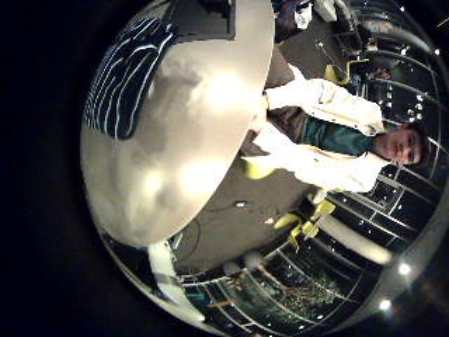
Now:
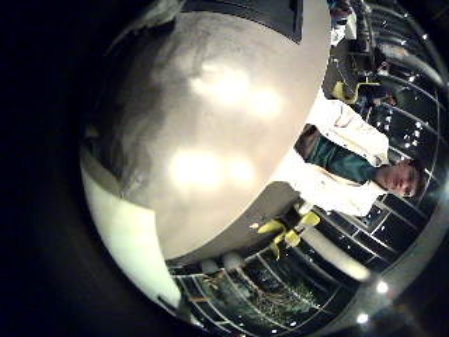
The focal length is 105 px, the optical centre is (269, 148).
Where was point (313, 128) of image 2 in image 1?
[298, 109]
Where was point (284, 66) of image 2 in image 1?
[223, 60]
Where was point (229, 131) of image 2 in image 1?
[192, 111]
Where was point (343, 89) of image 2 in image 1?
[333, 71]
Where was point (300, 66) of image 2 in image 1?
[240, 55]
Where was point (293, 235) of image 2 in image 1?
[310, 226]
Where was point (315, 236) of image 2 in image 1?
[332, 224]
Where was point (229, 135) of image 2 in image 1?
[192, 113]
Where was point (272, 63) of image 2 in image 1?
[214, 61]
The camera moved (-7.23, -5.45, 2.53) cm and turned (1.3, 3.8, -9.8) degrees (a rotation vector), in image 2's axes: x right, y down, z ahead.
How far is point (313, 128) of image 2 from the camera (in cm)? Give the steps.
Same point in image 1: (298, 109)
Lens distortion: small
With the camera's turn undone = (298, 109) rotated by (-1.3, -3.8, 9.8) degrees = (296, 117)
Parallax in x = 296 - 313 = -17 px
Pixels from centre = 296 - 269 = 27 px
Depth = (focal length · move right - pixels from centre · move ahead) / parallax = (105 · (-7.23) - 27 · 2.53) / (-17) = (-759.15 - 68.31) / (-17) = -827.46 / (-17) = 48.7 cm
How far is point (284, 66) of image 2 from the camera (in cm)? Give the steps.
Same point in image 1: (223, 60)
Lens distortion: too large to triangulate
Estimated depth ≈ 10.0 cm
